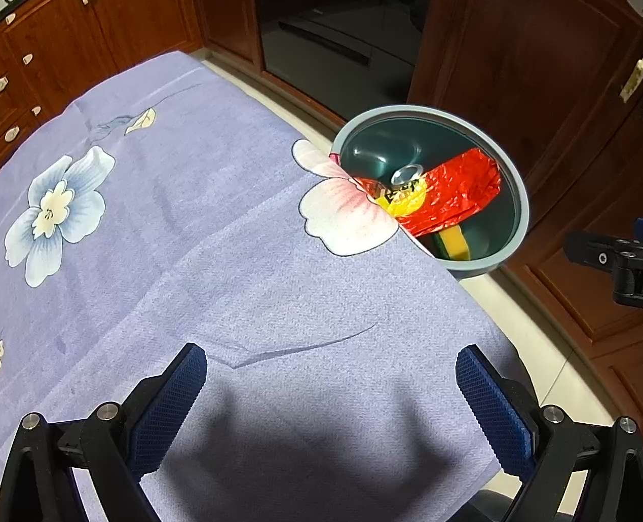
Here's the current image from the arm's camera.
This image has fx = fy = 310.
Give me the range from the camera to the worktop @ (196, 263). ~19.9 cm
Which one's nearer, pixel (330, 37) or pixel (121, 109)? Pixel (121, 109)
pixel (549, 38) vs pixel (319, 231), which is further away Pixel (549, 38)
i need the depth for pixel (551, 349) ~62.1 cm
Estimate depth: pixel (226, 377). ~16.7 cm
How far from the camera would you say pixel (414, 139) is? ~39.3 cm
